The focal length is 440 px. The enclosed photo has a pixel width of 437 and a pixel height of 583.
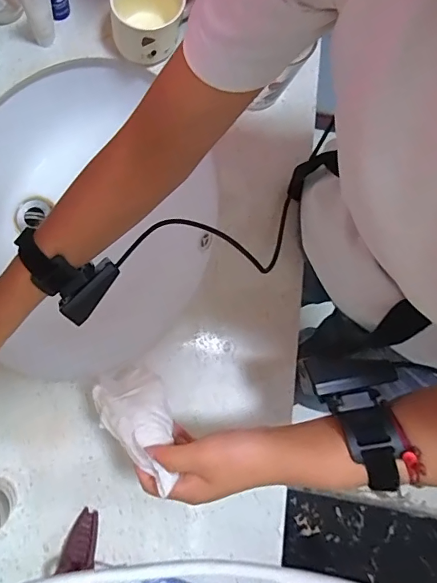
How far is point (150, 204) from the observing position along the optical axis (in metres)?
0.387

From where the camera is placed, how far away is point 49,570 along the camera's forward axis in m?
0.475

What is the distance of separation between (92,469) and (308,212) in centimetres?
36.9

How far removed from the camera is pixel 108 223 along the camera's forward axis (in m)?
0.375

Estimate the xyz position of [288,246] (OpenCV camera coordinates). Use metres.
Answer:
(0.079, -0.061, 0.573)

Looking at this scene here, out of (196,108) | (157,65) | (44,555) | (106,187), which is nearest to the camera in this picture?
(196,108)

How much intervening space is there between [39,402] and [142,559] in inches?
7.38

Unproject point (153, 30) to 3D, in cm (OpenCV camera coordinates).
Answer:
(-8.0, -31.9, 48.8)

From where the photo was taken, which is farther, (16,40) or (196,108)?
(16,40)

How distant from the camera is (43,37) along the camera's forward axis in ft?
1.669

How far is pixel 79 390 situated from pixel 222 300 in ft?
0.642

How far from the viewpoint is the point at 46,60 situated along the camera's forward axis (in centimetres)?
53.4

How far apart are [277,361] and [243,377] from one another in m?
0.045

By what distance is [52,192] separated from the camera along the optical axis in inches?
27.26

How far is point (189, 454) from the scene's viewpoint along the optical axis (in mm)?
373

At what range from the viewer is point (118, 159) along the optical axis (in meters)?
0.342

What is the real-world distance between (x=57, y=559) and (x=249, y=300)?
0.337 m

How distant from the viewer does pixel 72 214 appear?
0.360 meters

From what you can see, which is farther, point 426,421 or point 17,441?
point 17,441

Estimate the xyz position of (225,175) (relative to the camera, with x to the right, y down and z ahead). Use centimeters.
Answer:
(0.4, -15.1, 56.0)

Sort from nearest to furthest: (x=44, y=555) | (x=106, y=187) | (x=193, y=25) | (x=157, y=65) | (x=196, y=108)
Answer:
(x=193, y=25) → (x=196, y=108) → (x=106, y=187) → (x=44, y=555) → (x=157, y=65)

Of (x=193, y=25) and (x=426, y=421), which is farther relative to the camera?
(x=426, y=421)

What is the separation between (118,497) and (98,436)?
2.45 inches
